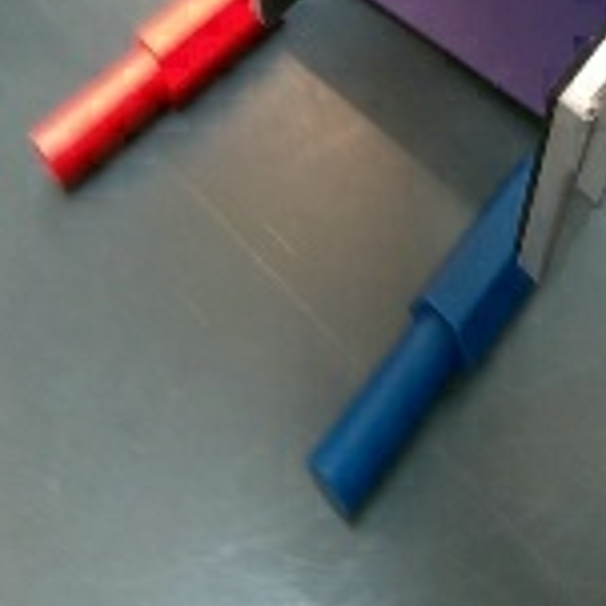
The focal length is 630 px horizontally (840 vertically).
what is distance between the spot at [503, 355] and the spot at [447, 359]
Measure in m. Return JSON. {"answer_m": 0.024}
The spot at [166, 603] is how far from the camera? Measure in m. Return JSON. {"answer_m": 0.167}
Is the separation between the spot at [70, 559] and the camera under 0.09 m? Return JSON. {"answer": false}
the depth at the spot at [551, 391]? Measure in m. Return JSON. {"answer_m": 0.177}
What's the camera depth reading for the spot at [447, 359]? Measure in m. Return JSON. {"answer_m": 0.170}
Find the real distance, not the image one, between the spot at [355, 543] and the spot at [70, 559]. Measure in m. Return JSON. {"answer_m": 0.074}
